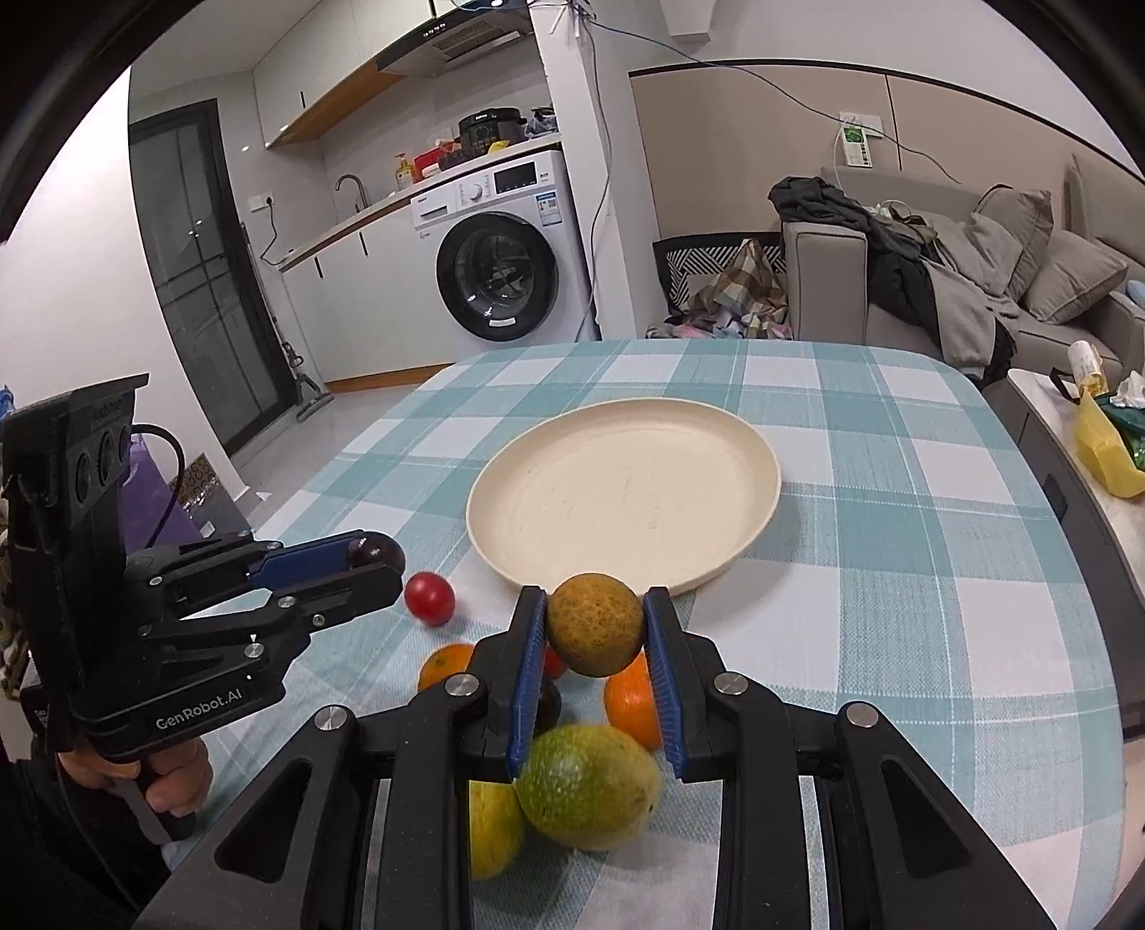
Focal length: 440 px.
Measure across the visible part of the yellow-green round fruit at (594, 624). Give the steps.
True size ≈ 2.7 cm
Edges: (594, 574), (594, 677)
Apparent size = 677 - 574 = 103 px
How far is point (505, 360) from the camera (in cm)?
57.6
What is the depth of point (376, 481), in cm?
38.6
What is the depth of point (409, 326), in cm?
173.9
